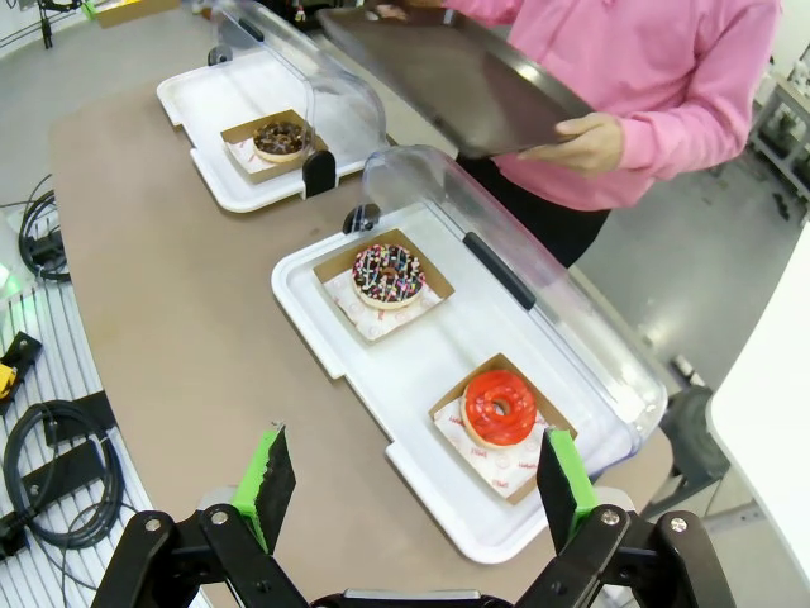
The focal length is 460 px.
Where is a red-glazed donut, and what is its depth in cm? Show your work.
Pixel: (494, 392)
Endpoints: (498, 370), (498, 447)
Span in pixels = 447 - 370 = 77 px
True span ≈ 9.2 cm
Depth = focal length * true span / span in pixels = 460 * 9.2 / 77 = 55.0 cm
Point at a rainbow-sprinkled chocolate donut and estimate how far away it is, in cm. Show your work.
Pixel: (386, 272)
Endpoints: (352, 276), (424, 276)
Span in pixels = 424 - 352 = 72 px
True span ≈ 9.4 cm
Depth = focal length * true span / span in pixels = 460 * 9.4 / 72 = 60.1 cm
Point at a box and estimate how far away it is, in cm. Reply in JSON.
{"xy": [499, 361], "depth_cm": 55.6}
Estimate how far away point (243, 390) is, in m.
0.51
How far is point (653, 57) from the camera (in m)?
0.51
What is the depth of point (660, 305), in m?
2.02
